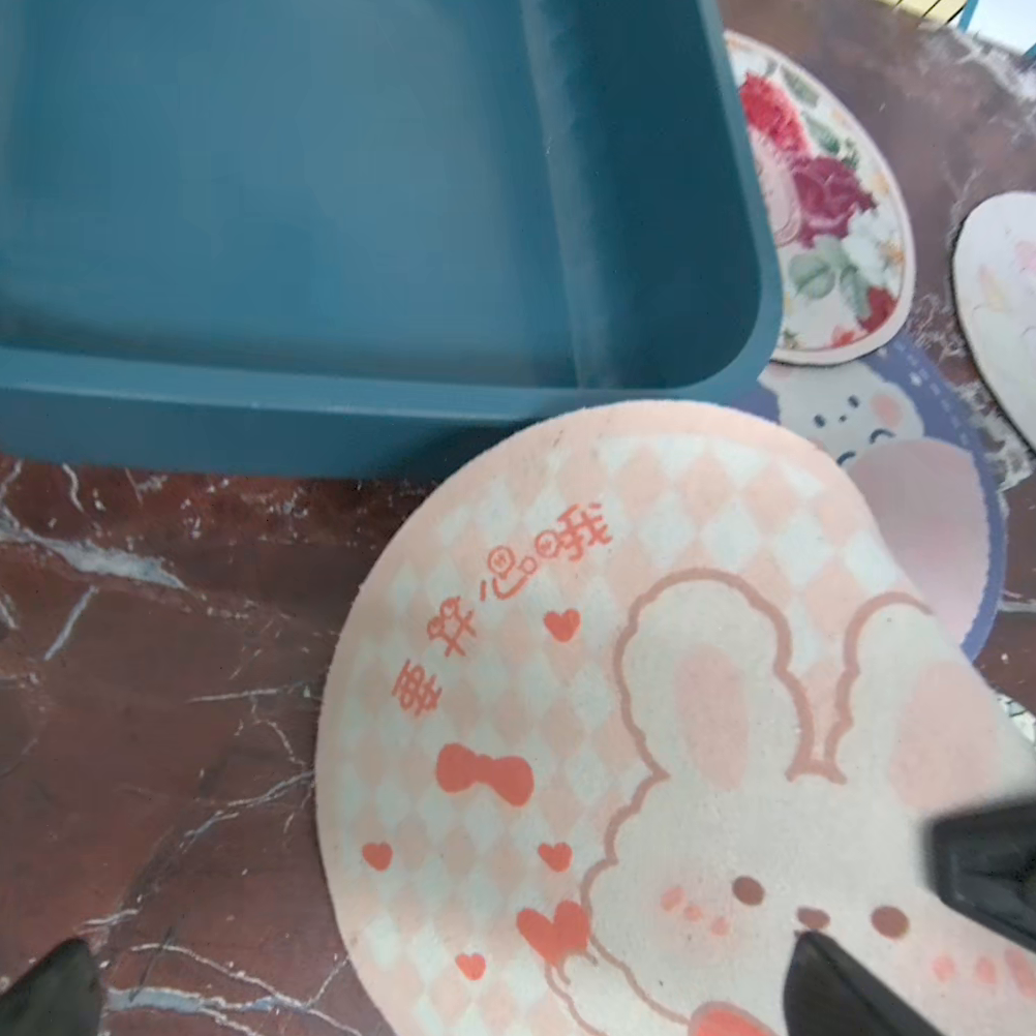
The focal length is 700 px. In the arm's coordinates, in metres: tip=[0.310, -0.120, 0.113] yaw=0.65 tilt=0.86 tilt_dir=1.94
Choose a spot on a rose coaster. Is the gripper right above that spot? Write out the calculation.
Rose coaster: at (819, 199)
Going straight down, the gripper lands at: (330, 902)
Error right in the image ≈ 0.214 m
Error up in the image ≈ 0.276 m
Image right, in the arm's axes = (cos(yaw), sin(yaw)) = (cos(0.65), sin(0.65)) = (0.796, 0.605)
Image up, in the arm's axes = (-sin(yaw), cos(yaw)) = (-0.605, 0.796)
Move = error right × image right + error up × image up = 0.214 × (0.796, 0.605) + 0.276 × (-0.605, 0.796) = (0.003, 0.349) m
New position = tip + move = (0.310, -0.120) + (0.003, 0.349) = (0.313, 0.229) m
Distance to move = √(0.003² + 0.349²) = 0.349 m
Lined up (within 0.02 m)? 0.349 ≥ 0.02, so no
